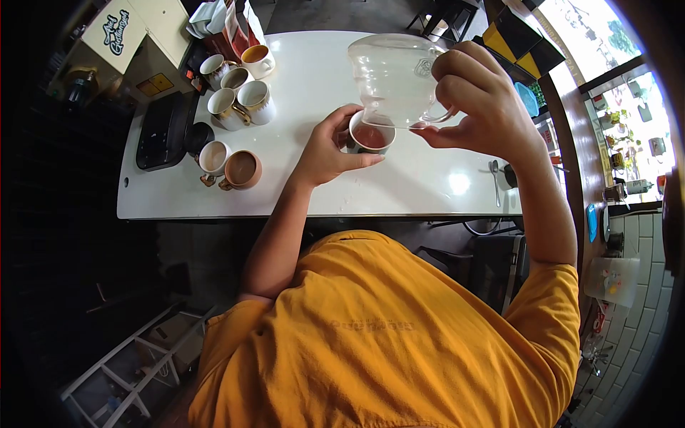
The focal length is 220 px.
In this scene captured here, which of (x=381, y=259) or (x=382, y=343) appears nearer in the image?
(x=382, y=343)

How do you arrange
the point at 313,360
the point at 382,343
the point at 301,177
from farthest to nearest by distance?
the point at 301,177 → the point at 382,343 → the point at 313,360

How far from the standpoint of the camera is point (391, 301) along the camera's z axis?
0.24 m

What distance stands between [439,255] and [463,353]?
125.4 cm

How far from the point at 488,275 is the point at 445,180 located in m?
0.66

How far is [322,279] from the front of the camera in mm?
289

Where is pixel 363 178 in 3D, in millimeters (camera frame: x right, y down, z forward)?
(41, -98, 501)

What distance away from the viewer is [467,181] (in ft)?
1.75

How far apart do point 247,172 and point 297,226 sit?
0.24m

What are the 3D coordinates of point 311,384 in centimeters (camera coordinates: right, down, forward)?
(-2.8, 13.3, 14.0)

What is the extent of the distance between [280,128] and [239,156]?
0.720 feet

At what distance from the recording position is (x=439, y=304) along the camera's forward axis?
0.23 metres

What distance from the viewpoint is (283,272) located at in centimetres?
34.7

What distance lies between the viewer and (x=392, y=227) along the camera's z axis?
54.62 inches

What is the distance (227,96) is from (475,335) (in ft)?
2.07

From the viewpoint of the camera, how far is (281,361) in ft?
0.51

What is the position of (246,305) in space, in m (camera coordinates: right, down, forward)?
(-0.147, 0.126, 0.285)

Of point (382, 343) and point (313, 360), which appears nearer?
point (313, 360)

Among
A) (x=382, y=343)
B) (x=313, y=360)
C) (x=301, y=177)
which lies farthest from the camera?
(x=301, y=177)

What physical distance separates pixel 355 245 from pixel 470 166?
41.3 cm

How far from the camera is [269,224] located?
1.061 feet

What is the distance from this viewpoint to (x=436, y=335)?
179 millimetres
